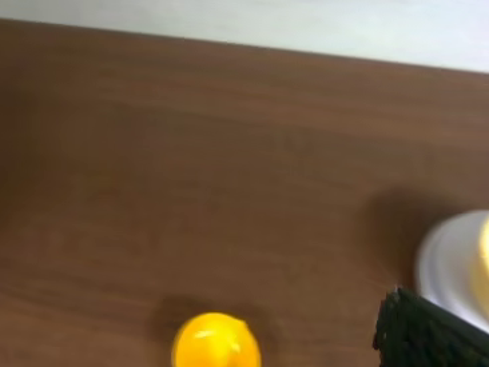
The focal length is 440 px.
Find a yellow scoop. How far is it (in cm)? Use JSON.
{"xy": [215, 348], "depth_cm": 34.6}
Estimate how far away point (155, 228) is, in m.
0.434
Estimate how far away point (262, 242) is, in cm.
42.5
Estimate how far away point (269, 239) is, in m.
0.427
